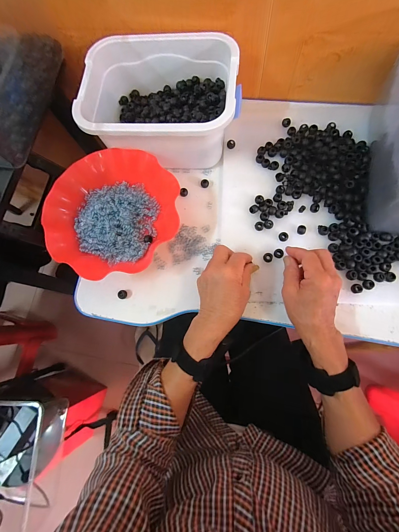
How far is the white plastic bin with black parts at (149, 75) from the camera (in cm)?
42.1
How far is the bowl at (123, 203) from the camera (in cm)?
40.9
